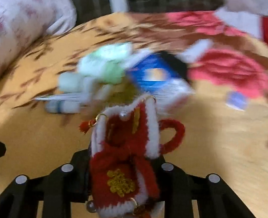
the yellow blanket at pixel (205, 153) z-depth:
0.164 metres.
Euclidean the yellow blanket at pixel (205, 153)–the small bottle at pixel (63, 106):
0.220 metres.
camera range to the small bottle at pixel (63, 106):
0.239 metres.
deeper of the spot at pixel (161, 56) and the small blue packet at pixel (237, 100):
The spot at pixel (161, 56).
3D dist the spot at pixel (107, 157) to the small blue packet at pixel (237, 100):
0.233 metres.
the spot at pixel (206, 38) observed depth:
0.399 metres.
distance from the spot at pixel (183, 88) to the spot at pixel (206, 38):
0.310 metres.
